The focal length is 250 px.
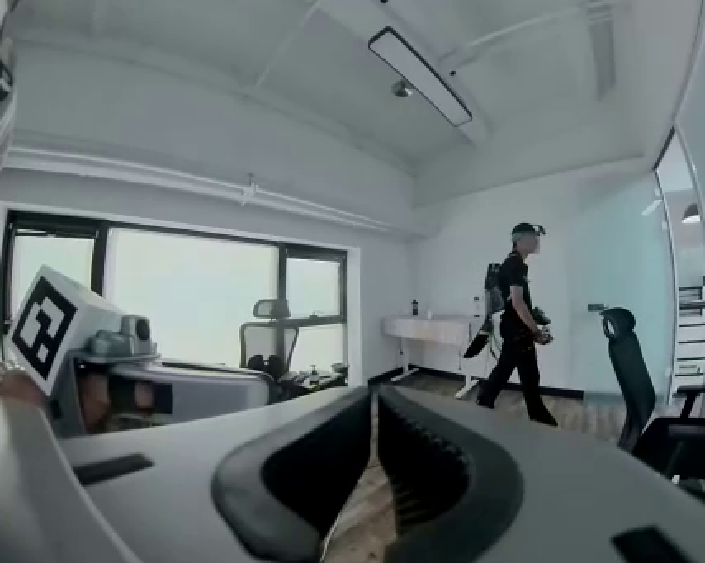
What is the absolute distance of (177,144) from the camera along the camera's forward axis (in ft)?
5.728

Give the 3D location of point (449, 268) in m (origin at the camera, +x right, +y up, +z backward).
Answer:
(1.312, 0.175, -3.187)

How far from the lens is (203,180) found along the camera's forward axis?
1.597 meters

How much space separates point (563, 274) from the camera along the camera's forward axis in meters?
2.075

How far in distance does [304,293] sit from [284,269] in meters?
0.380

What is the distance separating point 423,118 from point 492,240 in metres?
1.759

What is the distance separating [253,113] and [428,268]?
9.490 feet

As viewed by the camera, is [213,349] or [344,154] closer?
[213,349]

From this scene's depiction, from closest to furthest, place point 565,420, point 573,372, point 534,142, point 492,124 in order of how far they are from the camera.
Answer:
point 565,420
point 573,372
point 534,142
point 492,124

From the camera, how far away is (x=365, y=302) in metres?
3.163

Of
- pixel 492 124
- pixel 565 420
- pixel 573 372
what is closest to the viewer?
pixel 565 420

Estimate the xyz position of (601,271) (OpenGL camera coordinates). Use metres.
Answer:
(2.446, 0.074, -1.759)

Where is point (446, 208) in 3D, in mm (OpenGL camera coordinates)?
(1308, 1023, -3237)

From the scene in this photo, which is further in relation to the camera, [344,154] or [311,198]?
[344,154]

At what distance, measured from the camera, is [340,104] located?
2.463 m

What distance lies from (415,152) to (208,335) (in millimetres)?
3545

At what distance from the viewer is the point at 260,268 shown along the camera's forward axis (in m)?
2.654

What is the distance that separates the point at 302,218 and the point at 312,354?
1.588 m

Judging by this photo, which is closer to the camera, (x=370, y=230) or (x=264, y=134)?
(x=264, y=134)

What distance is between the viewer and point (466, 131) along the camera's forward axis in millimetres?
2590

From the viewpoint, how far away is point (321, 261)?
310.8 centimetres

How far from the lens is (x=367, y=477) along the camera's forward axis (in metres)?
1.444

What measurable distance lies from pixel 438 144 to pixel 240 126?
8.521ft
